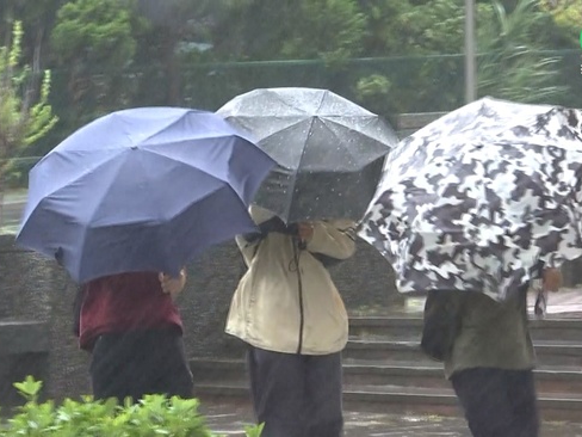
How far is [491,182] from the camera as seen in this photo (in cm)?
1137

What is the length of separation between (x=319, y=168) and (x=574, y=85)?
51.4 feet

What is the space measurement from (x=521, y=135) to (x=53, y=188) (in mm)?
1859

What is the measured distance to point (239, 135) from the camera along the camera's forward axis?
11.9m

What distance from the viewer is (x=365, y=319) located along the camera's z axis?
22.3 m

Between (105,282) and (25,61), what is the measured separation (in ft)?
43.1

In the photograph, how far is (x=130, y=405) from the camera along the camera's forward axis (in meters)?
9.32

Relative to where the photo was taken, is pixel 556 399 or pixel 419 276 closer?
pixel 419 276

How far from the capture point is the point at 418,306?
23.5 meters

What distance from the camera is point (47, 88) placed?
24.1 m

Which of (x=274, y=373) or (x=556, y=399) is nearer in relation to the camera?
(x=274, y=373)

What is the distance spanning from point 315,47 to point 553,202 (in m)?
15.9

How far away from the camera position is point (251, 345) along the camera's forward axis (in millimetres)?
12929

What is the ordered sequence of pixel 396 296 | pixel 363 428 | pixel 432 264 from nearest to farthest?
pixel 432 264 < pixel 363 428 < pixel 396 296

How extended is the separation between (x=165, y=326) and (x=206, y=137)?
35.5 inches

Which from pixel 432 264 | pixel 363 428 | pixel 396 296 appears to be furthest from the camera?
pixel 396 296

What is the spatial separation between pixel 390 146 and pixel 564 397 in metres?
6.54

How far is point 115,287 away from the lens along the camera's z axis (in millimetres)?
12184

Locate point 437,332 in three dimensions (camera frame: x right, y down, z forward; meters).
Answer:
(0.60, 0.47, 12.14)

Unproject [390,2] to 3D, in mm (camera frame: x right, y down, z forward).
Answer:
(940, -2033, 27928)

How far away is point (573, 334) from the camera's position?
20636 mm

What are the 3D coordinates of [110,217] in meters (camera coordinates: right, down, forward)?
(-0.68, 0.00, 11.14)

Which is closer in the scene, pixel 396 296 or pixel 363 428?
pixel 363 428
